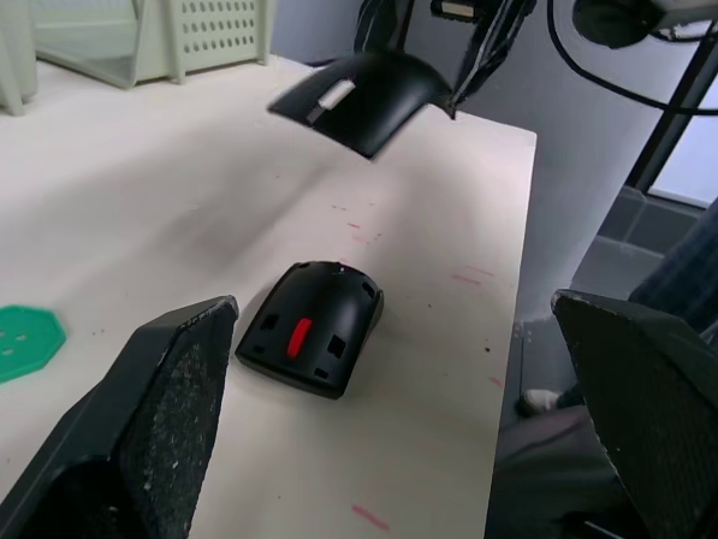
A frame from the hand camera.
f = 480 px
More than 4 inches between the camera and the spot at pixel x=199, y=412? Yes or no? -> no
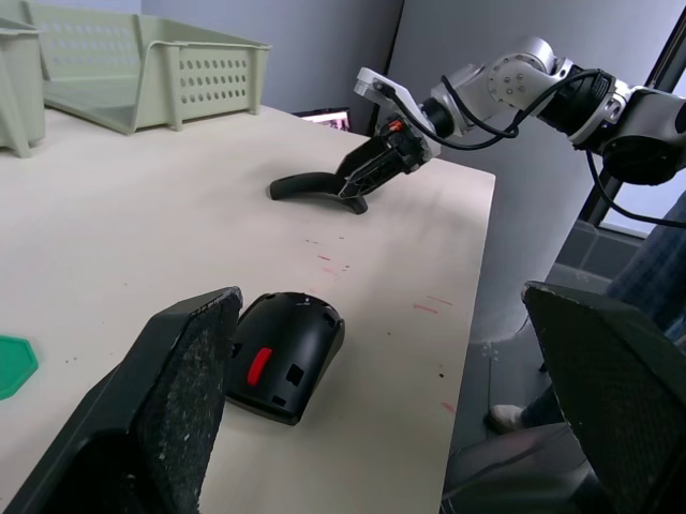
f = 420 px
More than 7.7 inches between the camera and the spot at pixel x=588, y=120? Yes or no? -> yes
